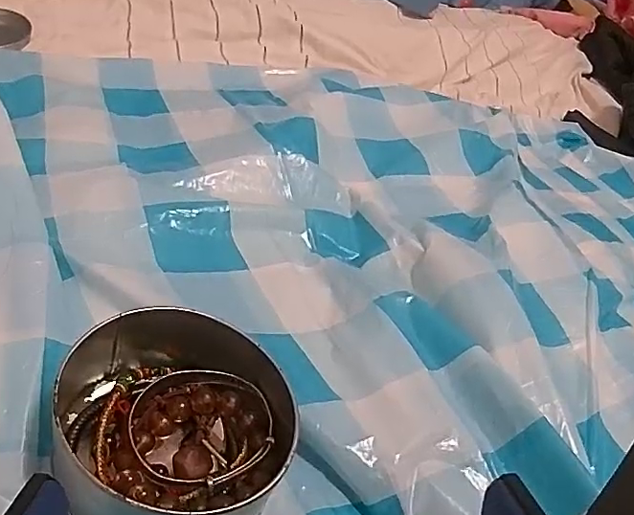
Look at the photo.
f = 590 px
In this image, the depth of the spot at pixel [66, 75] is roughly 43.7 centimetres.
Ranking the spot at pixel [430, 69] and the spot at pixel [627, 345] by depth, the farther comes out as the spot at pixel [430, 69].
The spot at pixel [226, 42] is at a depth of 60.5 centimetres.
